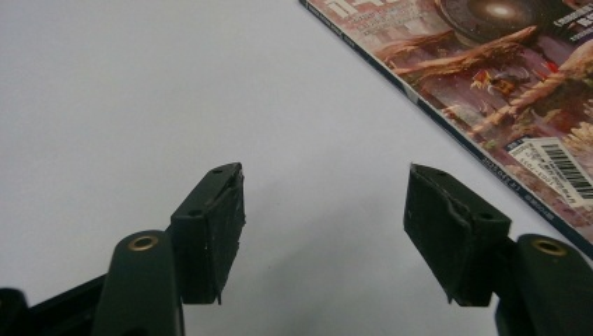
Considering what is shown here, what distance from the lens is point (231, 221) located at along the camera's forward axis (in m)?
0.086

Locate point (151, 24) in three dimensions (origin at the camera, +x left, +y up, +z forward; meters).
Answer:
(0.112, 0.111, 0.233)

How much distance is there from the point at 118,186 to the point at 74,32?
0.158m

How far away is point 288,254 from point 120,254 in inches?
2.95

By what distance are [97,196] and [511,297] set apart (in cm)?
16.2

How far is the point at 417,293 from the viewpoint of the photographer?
0.118 metres

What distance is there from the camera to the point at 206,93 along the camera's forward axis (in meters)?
0.186

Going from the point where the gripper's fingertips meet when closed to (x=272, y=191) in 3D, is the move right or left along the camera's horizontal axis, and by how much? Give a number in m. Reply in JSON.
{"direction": "left", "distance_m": 0.021}

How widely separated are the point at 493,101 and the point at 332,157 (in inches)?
3.90

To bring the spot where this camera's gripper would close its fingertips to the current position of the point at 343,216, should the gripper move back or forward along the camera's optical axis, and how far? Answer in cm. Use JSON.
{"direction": "forward", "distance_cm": 2.4}

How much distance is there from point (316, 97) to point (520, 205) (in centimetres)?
11.8

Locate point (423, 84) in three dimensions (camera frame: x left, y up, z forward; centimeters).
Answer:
(-7.5, 5.0, 18.0)

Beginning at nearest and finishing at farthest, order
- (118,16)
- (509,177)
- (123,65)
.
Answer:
1. (509,177)
2. (123,65)
3. (118,16)

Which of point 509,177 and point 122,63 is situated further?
point 122,63

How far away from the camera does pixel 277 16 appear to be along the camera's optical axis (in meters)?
0.239

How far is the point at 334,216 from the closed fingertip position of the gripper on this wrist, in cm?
2.9

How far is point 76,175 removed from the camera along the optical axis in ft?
0.495

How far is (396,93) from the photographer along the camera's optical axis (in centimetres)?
18.5

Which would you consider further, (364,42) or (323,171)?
(364,42)

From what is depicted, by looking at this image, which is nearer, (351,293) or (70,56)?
(351,293)

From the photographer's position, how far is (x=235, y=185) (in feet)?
0.298

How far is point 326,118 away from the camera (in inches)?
6.82

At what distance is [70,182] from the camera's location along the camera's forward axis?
148 mm

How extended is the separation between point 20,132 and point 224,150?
11.7cm

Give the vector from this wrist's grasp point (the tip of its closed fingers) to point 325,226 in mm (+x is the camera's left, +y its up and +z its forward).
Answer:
(-3, -18, 21)

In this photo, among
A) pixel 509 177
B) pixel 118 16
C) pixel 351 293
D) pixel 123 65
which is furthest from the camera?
pixel 118 16

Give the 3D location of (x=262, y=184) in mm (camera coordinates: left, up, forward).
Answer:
(17, -8, 148)
